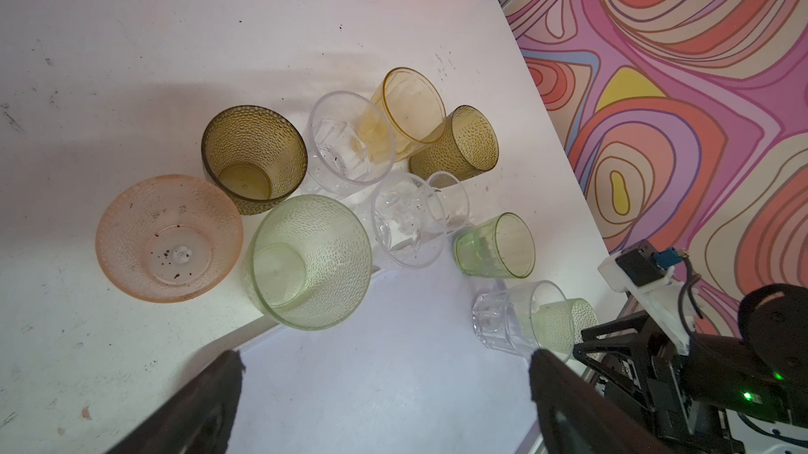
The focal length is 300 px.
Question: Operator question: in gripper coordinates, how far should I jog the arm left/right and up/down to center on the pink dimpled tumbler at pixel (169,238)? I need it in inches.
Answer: 6.7 in to the left / 1.8 in down

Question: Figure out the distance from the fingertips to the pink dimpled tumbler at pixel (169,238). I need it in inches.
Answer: 8.9 in

